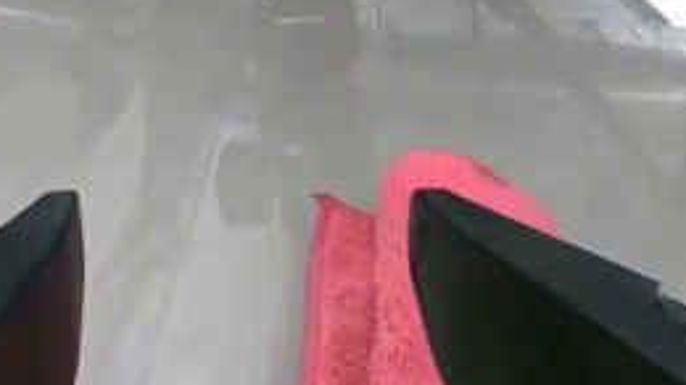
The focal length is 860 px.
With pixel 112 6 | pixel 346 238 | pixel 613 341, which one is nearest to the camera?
pixel 613 341

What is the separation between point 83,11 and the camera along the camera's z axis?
1.618 feet

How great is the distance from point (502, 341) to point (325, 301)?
0.22m

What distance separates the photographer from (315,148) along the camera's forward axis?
0.41 metres

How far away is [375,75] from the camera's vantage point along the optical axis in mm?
482

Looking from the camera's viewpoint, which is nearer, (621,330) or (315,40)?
(621,330)

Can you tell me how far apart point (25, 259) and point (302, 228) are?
0.28 meters

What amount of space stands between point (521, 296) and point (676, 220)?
35.1 centimetres

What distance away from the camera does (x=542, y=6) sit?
1.960ft

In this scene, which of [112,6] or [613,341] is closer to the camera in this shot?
[613,341]

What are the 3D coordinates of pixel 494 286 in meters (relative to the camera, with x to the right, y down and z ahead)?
(0.014, 0.009, 0.091)

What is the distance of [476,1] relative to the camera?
1.938ft

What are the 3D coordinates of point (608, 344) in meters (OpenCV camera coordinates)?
(0.020, 0.012, 0.075)

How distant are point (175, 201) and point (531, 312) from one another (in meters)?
0.29

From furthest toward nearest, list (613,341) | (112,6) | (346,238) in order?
(112,6) > (346,238) > (613,341)

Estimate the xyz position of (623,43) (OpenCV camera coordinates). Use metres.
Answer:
(0.170, -0.094, 0.567)

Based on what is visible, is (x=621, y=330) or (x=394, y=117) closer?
(x=621, y=330)

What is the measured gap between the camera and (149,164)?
1.247 ft

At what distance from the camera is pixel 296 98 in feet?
1.47

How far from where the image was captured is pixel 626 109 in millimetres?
494

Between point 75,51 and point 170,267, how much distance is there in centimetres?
18.1

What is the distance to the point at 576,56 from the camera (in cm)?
54.2

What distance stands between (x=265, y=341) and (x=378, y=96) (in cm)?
19.4
